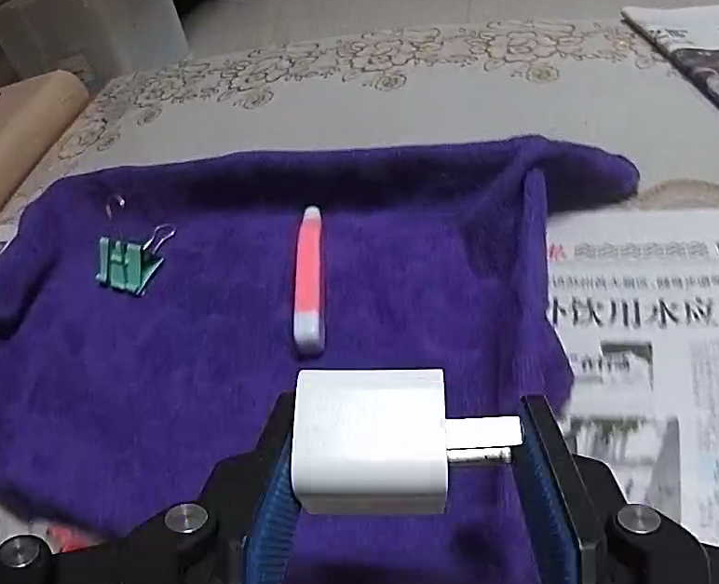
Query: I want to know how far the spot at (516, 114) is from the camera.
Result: 0.341 meters
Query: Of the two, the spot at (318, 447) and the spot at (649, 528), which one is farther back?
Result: the spot at (318, 447)
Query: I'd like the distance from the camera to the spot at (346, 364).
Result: 0.246 meters
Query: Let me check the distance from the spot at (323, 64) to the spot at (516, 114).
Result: 0.183 meters
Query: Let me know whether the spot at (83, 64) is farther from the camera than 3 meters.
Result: no
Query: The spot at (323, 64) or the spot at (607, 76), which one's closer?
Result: the spot at (607, 76)
